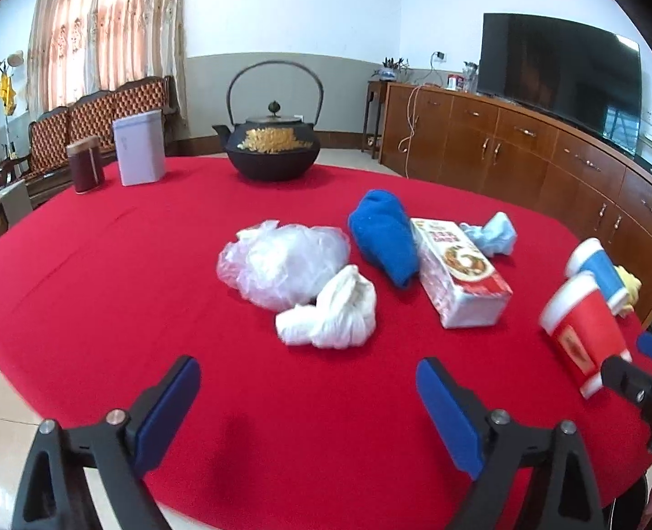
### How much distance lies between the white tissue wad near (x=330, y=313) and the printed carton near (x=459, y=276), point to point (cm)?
10.5 cm

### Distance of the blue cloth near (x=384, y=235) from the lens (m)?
0.221 m

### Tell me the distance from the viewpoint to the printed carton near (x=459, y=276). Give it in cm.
18.8 cm

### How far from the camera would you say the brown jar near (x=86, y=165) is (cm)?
35.0 cm

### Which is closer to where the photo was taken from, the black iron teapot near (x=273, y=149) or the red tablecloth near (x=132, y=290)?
the red tablecloth

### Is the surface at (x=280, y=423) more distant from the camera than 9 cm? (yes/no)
yes

